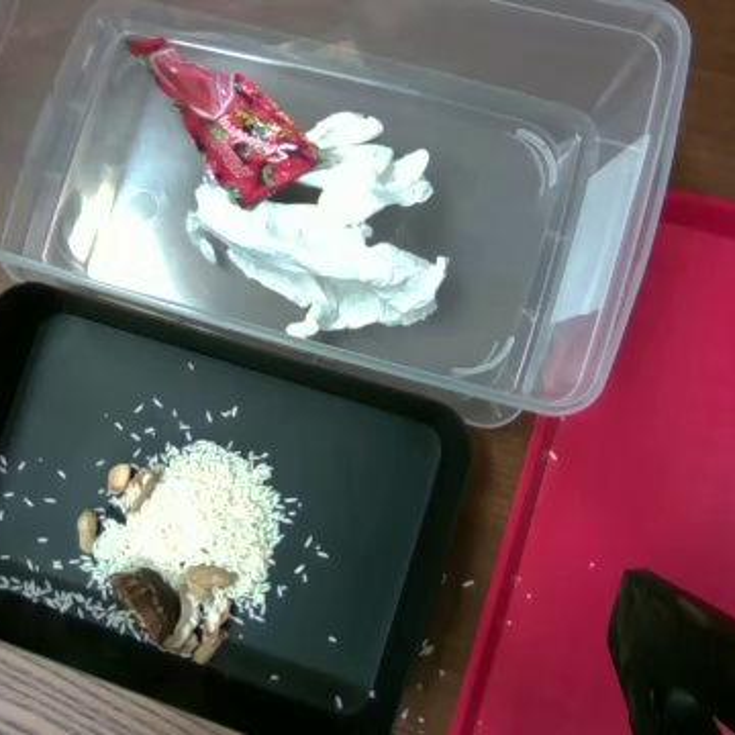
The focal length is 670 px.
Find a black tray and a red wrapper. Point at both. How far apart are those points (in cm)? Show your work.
Black tray: pixel (78, 360), depth ≈ 39.2 cm
Red wrapper: pixel (260, 154), depth ≈ 36.2 cm
Gap in the image plane ≈ 15.7 cm
Depth gap = 39.2 - 36.2 = 3.0 cm
Distance = √(gap in the image plane² + depth gap²) = √(15.7² + 3.0²) = 16.0 cm
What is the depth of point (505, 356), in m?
0.368
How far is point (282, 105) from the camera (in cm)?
39.7
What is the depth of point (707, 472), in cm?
35.2
